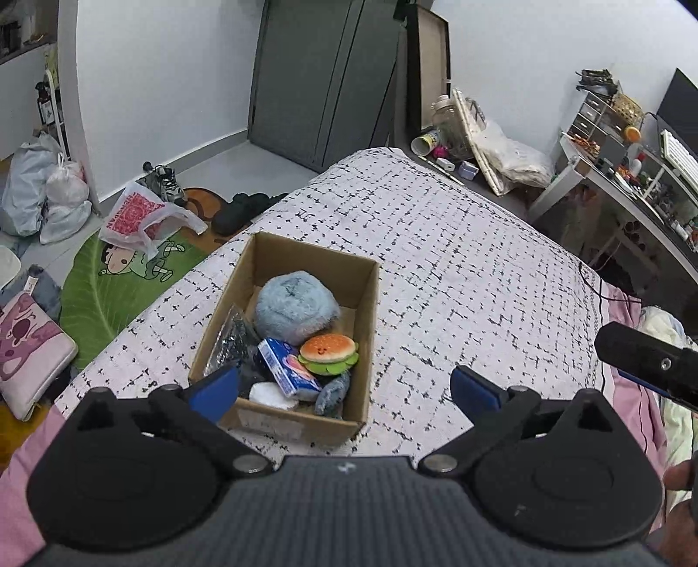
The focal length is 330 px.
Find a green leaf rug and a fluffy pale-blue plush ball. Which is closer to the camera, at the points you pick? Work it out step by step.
Green leaf rug: pixel (110, 282), depth ≈ 84.5 cm
Fluffy pale-blue plush ball: pixel (294, 305), depth ≈ 33.2 cm
Compare the depths: 33.2 < 84.5
Answer: fluffy pale-blue plush ball
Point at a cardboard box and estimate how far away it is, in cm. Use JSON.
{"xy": [267, 257], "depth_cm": 38.2}
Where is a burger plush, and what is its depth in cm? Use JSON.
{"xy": [326, 355], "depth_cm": 31.6}
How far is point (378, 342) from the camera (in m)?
0.411
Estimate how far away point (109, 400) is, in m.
0.073
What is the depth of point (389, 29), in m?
0.928
